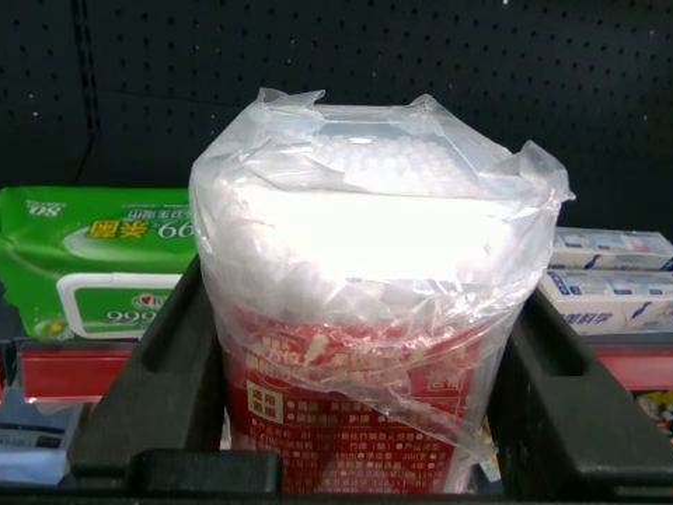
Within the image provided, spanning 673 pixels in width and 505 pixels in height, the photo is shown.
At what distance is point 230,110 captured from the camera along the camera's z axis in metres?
0.533

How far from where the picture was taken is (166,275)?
0.768ft

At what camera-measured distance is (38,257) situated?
0.720 ft

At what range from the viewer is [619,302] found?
0.384 m

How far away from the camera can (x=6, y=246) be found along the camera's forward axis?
0.217 metres

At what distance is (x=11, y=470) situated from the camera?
540 millimetres

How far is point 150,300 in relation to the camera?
24.0cm

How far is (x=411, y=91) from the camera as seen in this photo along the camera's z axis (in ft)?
1.839

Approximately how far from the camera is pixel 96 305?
0.236 m
